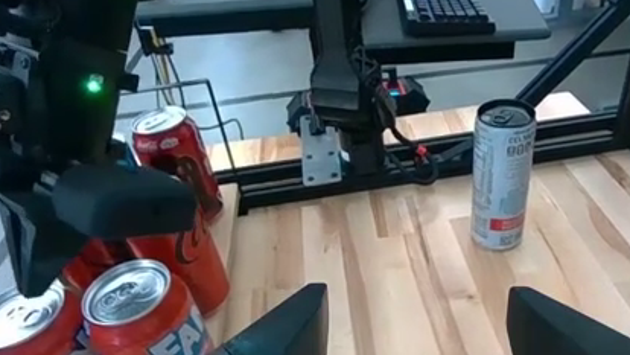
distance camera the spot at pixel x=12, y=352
Around 12.0 inches.
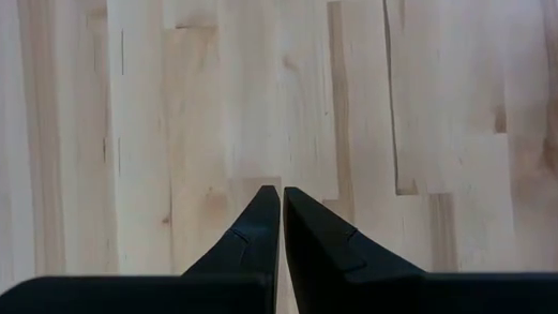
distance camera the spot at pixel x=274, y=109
Around 10.7 inches.
